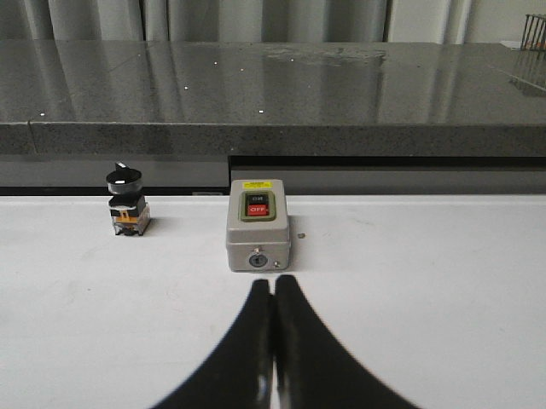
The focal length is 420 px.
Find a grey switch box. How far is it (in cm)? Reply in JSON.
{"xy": [258, 227], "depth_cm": 37.5}
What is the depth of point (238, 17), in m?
1.076
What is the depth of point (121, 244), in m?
0.435
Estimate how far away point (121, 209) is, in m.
0.426
